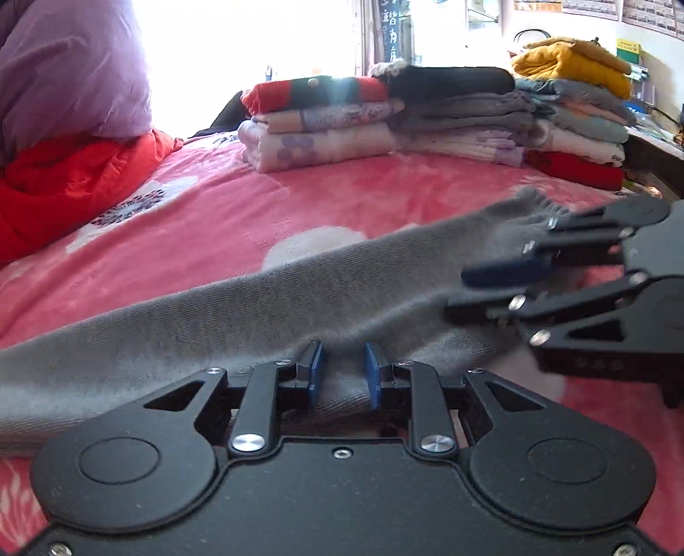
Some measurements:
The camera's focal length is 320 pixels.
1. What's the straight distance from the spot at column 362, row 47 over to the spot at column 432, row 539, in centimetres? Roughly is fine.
236 centimetres
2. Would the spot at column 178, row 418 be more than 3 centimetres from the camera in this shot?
Yes
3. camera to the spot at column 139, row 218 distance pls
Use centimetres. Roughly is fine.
29 centimetres
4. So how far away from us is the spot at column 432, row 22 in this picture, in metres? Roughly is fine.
1.43 metres
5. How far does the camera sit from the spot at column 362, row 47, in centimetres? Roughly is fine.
176 centimetres
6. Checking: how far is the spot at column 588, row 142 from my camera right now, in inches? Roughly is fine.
15 inches
